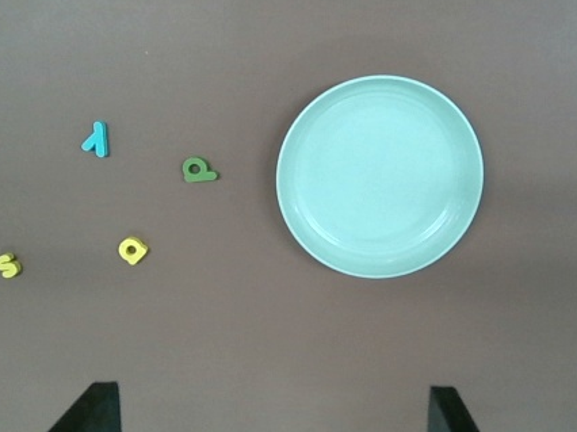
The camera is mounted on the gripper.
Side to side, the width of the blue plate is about 197 millimetres.
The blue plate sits 521 millimetres from the camera.
